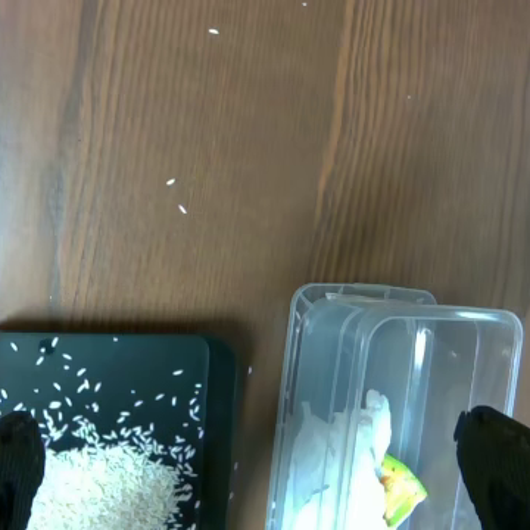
* **lateral correction for the black tray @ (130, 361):** Left: 8.4cm.
* **approach-axis distance from the fingertips to the black tray:** 21.1cm.
